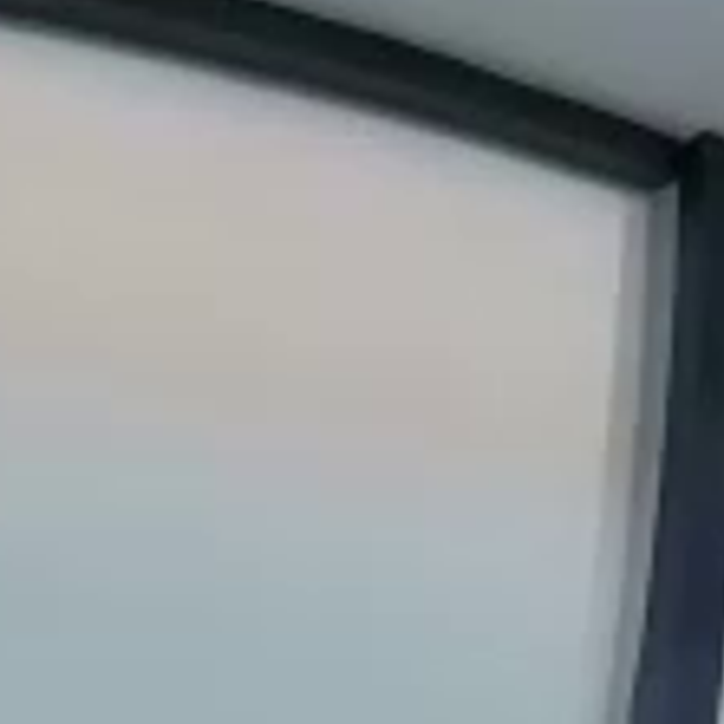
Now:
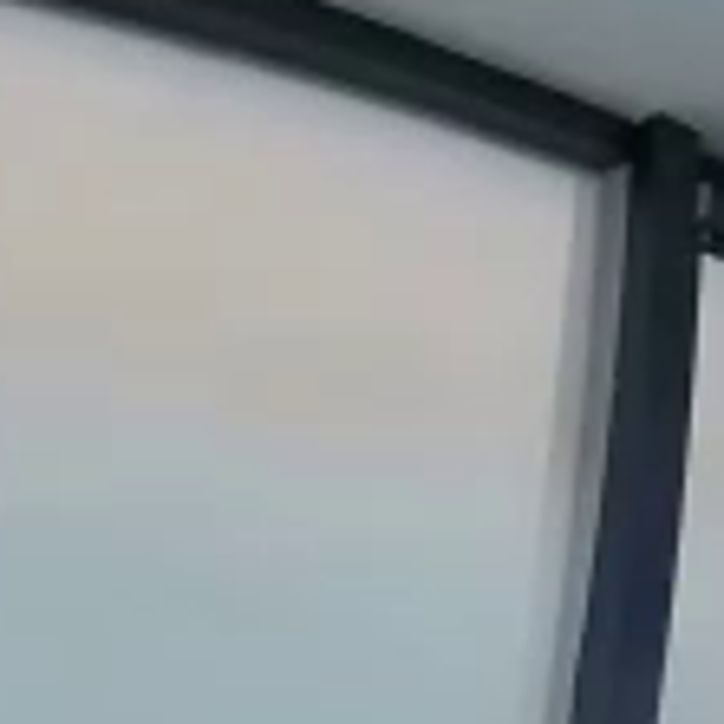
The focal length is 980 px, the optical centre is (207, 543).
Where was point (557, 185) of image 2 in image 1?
[606, 206]
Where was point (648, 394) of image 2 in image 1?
[702, 412]
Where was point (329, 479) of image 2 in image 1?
[382, 502]
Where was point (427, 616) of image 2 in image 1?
[482, 637]
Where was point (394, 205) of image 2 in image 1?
[443, 229]
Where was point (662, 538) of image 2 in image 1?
[716, 556]
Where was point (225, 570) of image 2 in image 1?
[280, 594]
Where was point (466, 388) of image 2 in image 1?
[518, 409]
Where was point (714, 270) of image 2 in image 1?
out of view
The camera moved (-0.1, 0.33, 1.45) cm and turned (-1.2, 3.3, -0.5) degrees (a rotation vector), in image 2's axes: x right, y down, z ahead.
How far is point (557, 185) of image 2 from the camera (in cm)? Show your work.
In image 1: (606, 206)
Lens distortion: too large to triangulate
Depth ≈ 123.8 cm
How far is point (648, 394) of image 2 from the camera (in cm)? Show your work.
In image 1: (702, 412)
Lens distortion: too large to triangulate
Depth ≈ 118.8 cm
